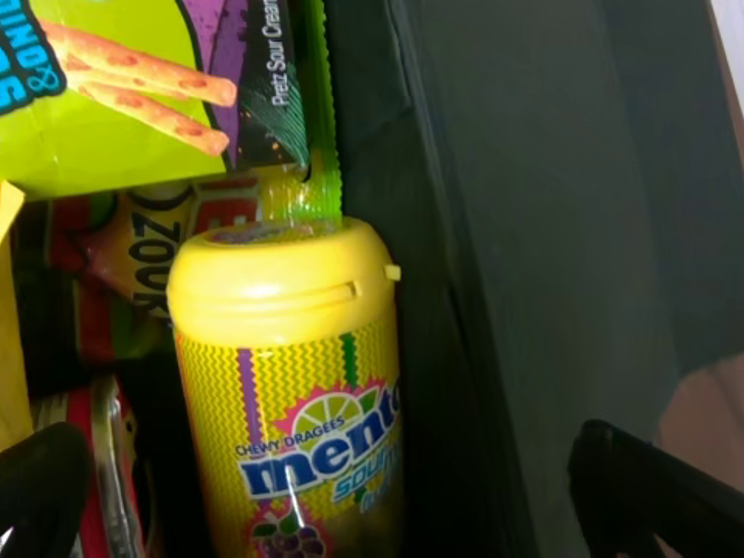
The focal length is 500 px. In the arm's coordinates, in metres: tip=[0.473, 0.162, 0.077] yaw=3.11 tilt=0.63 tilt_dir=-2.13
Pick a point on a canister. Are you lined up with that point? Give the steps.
Canister: at (289, 386)
Spot straight below the gripper: (293, 441)
Offset right in the picture ≈ -0.002 m
Offset up in the picture ≈ 0.013 m
Picture right, in the arm's axes = (cos(yaw), sin(yaw)) = (cos(3.11), sin(3.11)) = (-1.000, 0.032)
Picture up, in the arm's axes = (-sin(yaw), cos(yaw)) = (-0.032, -1.000)
Move = offset right × picture right + offset up × picture up = -0.002 × (-1.000, 0.032) + 0.013 × (-0.032, -1.000) = (0.002, -0.013) m
Target = tip + move = (0.473, 0.162) + (0.002, -0.013) = (0.475, 0.149) m
Length of the move = √(0.002² + (-0.013)²) = 0.013 m
Lined up (within 0.02 m)? 0.013 < 0.02, so yes
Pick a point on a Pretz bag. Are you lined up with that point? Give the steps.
Pretz bag: at (141, 78)
Spot straight below the gripper: (293, 441)
Offset right in the picture ≈ -0.035 m
Offset up in the picture ≈ 0.073 m
Picture right, in the arm's axes = (cos(yaw), sin(yaw)) = (cos(3.11), sin(3.11)) = (-1.000, 0.032)
Picture up, in the arm's axes = (-sin(yaw), cos(yaw)) = (-0.032, -1.000)
Move = offset right × picture right + offset up × picture up = -0.035 × (-1.000, 0.032) + 0.073 × (-0.032, -1.000) = (0.033, -0.074) m
Target = tip + move = (0.473, 0.162) + (0.033, -0.074) = (0.506, 0.088) m
Length of the move = √(0.033² + (-0.074)²) = 0.081 m
Lined up (within 0.02 m)? 0.081 ≥ 0.02, so no
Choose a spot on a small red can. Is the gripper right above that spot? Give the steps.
Small red can: at (115, 484)
Spot straight below the gripper: (293, 441)
Offset right in the picture ≈ -0.037 m
Offset up in the picture ≈ -0.008 m
Picture right, in the arm's axes = (cos(yaw), sin(yaw)) = (cos(3.11), sin(3.11)) = (-1.000, 0.032)
Picture up, in the arm's axes = (-sin(yaw), cos(yaw)) = (-0.032, -1.000)
Move = offset right × picture right + offset up × picture up = -0.037 × (-1.000, 0.032) + (-0.008) × (-0.032, -1.000) = (0.037, 0.007) m
Target = tip + move = (0.473, 0.162) + (0.037, 0.007) = (0.510, 0.169) m
Length of the move = √(0.037² + 0.007²) = 0.038 m
Lined up (within 0.02 m)? 0.038 ≥ 0.02, so no
